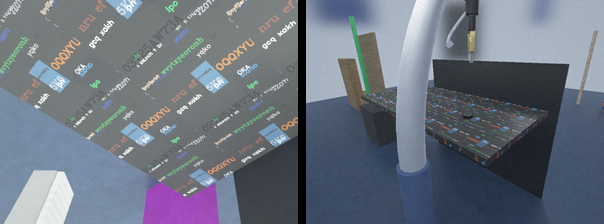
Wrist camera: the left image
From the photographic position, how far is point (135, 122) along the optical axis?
437 millimetres

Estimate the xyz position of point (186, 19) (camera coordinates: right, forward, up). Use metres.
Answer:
(0.044, 0.325, 0.108)

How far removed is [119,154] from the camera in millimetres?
488

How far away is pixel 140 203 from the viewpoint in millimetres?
1918

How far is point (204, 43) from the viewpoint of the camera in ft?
1.122

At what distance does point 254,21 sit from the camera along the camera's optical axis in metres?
0.317

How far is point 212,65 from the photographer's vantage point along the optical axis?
0.360m

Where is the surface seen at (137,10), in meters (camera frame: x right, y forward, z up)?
(-0.013, 0.326, 0.115)

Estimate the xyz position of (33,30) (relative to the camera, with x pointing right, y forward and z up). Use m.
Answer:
(-0.136, 0.359, 0.097)

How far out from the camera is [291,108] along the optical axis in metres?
0.391

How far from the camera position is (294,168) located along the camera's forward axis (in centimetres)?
60.5

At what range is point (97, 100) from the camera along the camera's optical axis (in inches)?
16.44

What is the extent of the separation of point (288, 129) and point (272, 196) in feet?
0.859
